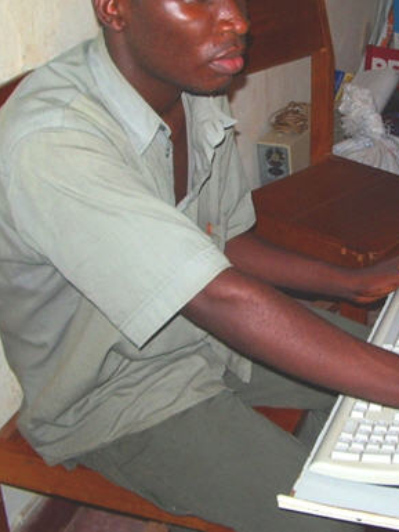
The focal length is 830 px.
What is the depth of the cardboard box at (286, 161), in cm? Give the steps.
Edge pixels: (268, 130), (268, 183)
Actual size ≈ 15.5 cm
Apparent size = 183 - 130 = 53 px
Depth = focal length * actual size / apparent size = 830 * 15.5 / 53 = 242.7 cm
